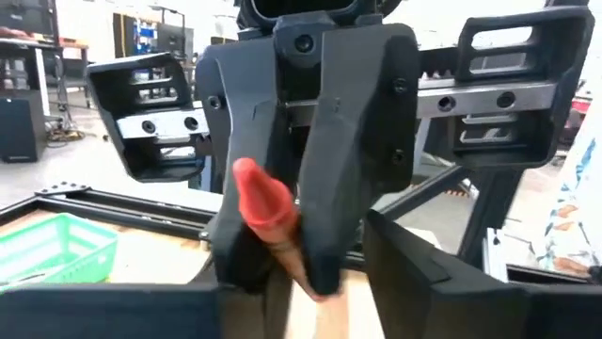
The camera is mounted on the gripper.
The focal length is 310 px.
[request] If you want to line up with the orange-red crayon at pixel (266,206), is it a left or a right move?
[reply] Left, as far as I can tell.
